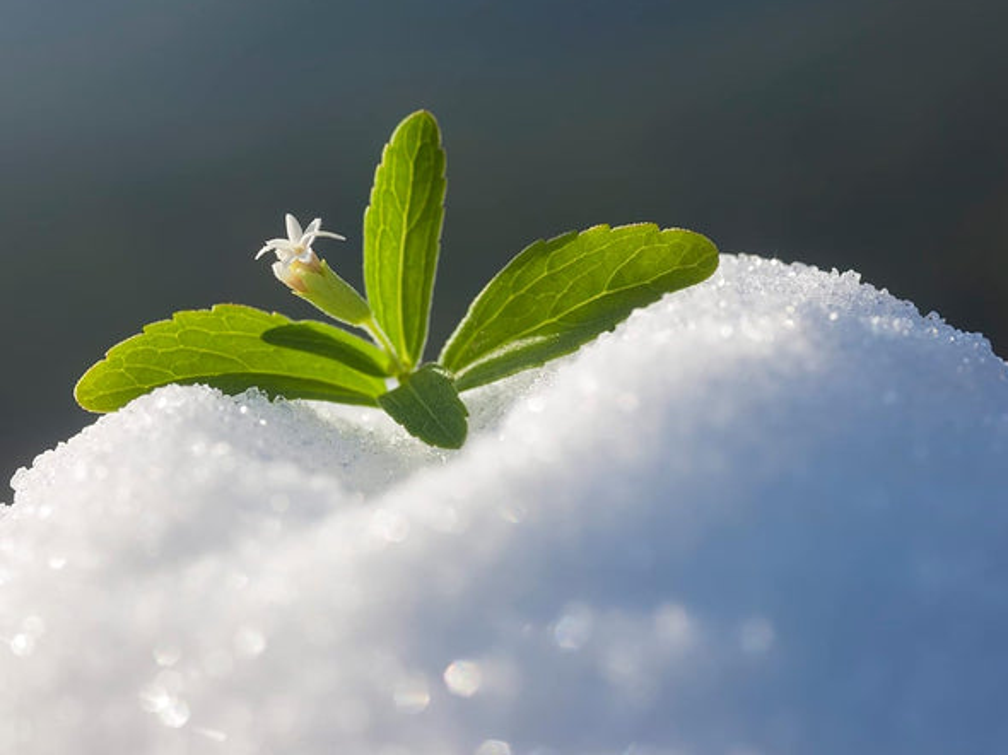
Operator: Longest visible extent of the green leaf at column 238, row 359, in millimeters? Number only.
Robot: 20
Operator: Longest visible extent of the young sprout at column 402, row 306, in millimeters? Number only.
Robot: 43
